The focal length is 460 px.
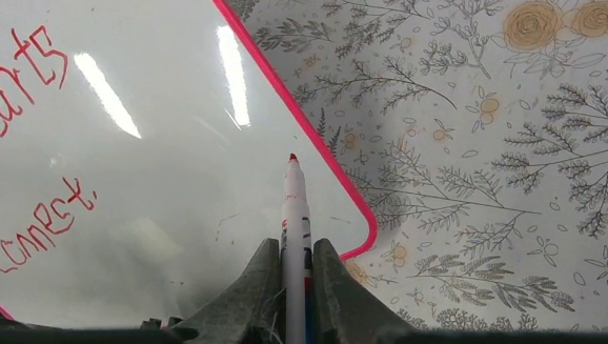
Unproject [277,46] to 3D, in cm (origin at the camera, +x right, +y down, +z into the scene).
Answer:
(-2.8, -12.8, 47.3)

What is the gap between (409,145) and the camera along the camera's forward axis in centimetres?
37.3

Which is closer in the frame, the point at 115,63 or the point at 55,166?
the point at 115,63

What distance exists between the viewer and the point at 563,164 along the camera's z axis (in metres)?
0.31

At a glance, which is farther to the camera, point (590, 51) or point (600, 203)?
point (590, 51)

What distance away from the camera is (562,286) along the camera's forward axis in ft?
0.97

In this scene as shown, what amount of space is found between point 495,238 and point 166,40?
0.26 meters

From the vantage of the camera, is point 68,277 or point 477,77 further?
point 68,277

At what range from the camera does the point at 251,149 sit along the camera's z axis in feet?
1.05

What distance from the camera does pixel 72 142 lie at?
1.153ft

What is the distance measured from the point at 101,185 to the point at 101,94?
0.266 feet

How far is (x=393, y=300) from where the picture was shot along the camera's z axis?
0.35 metres

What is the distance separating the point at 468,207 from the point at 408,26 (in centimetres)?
16.5

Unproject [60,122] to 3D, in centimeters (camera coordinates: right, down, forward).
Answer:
(-18.5, -3.7, 34.5)

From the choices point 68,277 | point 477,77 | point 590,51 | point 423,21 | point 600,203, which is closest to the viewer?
point 600,203

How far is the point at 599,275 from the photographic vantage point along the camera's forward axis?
28.6 cm

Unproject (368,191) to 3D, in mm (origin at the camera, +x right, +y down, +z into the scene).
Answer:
(54, 17, 383)

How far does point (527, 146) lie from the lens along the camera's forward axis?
1.067ft

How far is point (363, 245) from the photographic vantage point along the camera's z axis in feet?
1.11

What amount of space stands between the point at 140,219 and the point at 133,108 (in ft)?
0.33

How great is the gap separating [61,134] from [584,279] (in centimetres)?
38.5

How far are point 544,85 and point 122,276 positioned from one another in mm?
383

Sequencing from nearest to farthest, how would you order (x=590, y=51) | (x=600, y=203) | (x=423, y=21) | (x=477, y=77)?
(x=600, y=203) → (x=590, y=51) → (x=477, y=77) → (x=423, y=21)
